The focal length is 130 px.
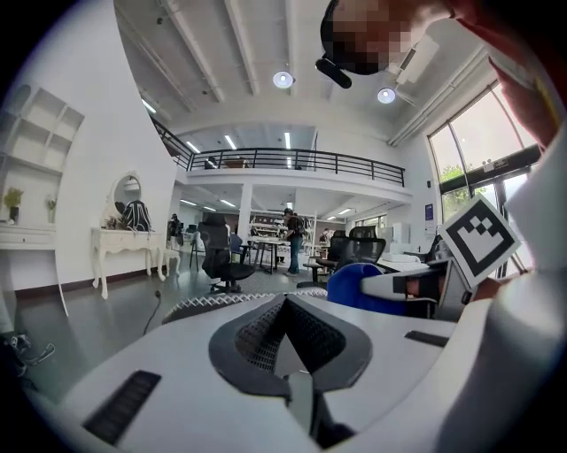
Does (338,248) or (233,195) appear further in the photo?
(233,195)

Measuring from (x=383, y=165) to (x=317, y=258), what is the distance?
3.89 meters

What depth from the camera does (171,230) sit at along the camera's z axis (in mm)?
3647

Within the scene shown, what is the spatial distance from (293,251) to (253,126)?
4874 mm

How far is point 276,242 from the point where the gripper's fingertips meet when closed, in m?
2.86

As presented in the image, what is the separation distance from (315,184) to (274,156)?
1.75m

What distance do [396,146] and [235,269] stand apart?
21.427ft

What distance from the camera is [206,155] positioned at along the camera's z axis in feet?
13.44

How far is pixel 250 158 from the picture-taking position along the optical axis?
392.3 cm

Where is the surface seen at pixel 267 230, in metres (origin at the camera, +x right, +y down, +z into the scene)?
(-0.443, 0.032, 3.819)

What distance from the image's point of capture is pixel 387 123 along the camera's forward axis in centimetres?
352.6

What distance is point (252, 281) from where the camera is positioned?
229.9 cm

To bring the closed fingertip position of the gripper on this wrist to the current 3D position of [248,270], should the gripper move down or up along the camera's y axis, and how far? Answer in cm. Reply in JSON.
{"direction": "down", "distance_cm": 46.0}

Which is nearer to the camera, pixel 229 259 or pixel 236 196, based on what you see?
pixel 229 259

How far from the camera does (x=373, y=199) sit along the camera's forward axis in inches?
164.46

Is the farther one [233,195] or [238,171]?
[233,195]

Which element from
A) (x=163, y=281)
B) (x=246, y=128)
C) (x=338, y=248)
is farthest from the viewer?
(x=246, y=128)

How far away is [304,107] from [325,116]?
804 millimetres

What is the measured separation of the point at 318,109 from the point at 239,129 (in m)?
3.17

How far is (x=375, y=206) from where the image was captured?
515.2cm

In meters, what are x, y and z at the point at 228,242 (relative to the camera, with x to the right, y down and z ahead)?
(-0.795, 0.195, 1.843)

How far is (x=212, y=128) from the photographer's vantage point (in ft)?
13.34

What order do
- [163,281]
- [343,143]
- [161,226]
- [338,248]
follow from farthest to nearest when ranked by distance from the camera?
[343,143] → [338,248] → [161,226] → [163,281]

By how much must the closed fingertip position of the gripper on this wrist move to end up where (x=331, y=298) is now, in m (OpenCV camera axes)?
(0.063, 0.048, 0.067)

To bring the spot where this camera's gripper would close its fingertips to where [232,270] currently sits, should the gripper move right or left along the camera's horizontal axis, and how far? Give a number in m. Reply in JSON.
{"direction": "left", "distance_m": 0.607}

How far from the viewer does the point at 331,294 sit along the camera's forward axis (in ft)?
0.59

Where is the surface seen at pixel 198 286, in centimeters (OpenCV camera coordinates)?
(-130.1, 86.9, 175.6)
